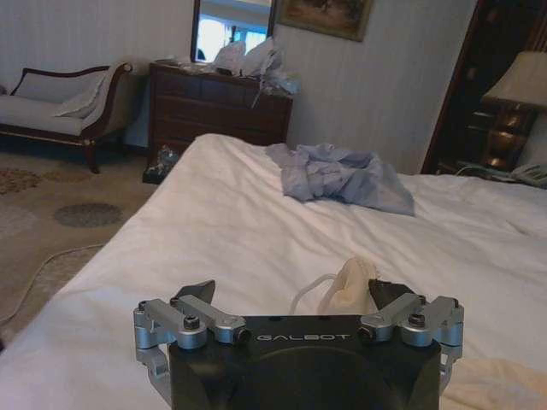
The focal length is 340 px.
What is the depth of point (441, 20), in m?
3.143
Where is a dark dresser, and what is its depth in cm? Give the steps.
Position in the image: (191, 106)
Edges: (150, 113), (289, 117)
Span in the image = sqrt((289 - 150)**2 + (117 - 113)**2) = 139 px
Physical span ~ 114.8 cm
Depth = focal length * physical span / span in the image = 340 * 114.8 / 139 = 280.8 cm
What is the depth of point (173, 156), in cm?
283.4
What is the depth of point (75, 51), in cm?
297.8
